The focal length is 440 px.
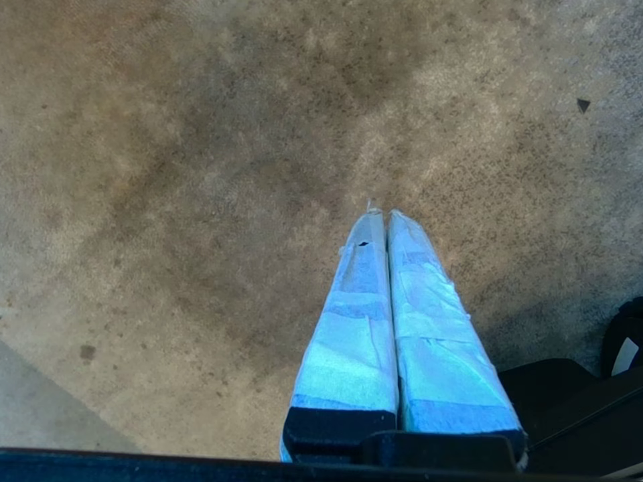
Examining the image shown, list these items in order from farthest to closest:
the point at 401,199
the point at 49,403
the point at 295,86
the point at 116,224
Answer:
the point at 49,403 → the point at 116,224 → the point at 401,199 → the point at 295,86

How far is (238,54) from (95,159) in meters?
0.189

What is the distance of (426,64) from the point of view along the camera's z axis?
1.337 feet

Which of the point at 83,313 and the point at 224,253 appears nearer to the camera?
the point at 224,253

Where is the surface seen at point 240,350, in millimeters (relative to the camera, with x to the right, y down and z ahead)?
(-98, 134, 533)

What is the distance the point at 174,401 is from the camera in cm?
56.8

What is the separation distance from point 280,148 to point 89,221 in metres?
0.231

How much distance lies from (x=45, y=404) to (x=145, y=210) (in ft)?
1.062

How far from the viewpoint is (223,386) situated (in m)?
0.554

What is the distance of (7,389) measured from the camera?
23.02 inches

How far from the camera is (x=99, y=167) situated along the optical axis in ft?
1.536

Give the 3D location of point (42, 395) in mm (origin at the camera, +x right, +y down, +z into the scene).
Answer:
(-367, 205, 584)

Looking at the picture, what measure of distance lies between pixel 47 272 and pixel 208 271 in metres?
0.193

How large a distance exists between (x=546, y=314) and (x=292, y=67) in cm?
38.8

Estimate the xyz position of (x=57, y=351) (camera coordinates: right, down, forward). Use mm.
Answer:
(-331, 140, 557)

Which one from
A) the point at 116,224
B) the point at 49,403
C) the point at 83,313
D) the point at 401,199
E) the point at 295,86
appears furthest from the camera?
the point at 49,403

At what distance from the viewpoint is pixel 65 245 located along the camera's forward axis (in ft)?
1.655

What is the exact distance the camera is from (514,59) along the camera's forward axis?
1.310 feet

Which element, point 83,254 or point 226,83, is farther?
point 83,254

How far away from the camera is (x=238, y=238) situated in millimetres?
483

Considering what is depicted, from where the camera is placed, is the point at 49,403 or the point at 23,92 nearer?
the point at 23,92

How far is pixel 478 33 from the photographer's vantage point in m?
0.395

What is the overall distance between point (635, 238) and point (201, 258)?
475mm
